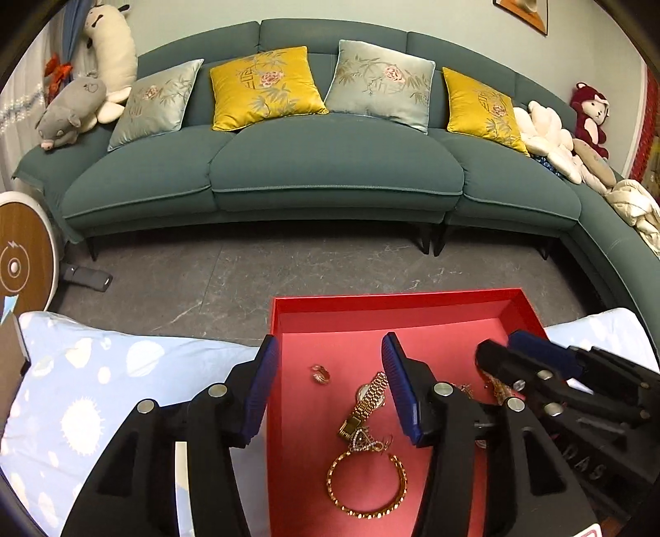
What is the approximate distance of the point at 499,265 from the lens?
2.878ft

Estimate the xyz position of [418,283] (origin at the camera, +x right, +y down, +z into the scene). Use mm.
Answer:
(283, 20, 800)

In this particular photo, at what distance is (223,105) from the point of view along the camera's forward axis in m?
0.71

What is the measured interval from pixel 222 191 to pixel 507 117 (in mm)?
1187

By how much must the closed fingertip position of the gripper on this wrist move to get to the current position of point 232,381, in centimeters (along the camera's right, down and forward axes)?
(-3.6, 0.3, -4.7)

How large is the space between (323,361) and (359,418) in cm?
5.7

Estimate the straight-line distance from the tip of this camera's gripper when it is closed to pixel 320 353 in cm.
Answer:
8.2

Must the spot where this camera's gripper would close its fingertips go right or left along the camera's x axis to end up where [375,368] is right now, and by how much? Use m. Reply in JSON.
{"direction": "right", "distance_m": 0.037}

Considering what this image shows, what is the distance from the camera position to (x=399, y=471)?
0.14m

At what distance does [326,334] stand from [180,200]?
0.60m

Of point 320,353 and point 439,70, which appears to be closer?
point 320,353

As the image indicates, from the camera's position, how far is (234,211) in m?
0.66

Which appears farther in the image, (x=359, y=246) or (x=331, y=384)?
(x=359, y=246)

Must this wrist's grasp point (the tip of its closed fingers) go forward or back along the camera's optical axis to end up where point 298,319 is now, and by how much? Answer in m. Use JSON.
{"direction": "forward", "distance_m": 0.073}

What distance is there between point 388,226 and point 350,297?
2.849 feet

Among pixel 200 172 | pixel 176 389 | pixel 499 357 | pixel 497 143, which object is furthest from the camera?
pixel 497 143

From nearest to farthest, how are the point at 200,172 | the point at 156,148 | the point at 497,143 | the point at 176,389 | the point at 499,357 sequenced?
1. the point at 499,357
2. the point at 176,389
3. the point at 200,172
4. the point at 156,148
5. the point at 497,143

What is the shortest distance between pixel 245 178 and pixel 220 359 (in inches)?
20.04

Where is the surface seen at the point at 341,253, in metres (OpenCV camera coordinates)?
(0.035, -0.085, 0.880)

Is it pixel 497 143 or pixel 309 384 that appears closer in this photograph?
pixel 309 384

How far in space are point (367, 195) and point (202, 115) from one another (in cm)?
79.7

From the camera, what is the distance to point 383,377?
190 millimetres

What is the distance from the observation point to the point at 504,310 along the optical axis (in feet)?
0.75

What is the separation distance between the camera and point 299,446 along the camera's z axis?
0.15m

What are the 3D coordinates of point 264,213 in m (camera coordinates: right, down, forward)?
(-0.187, -0.179, 0.680)

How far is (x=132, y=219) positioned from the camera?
1.966ft

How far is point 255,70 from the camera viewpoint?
2.290 ft
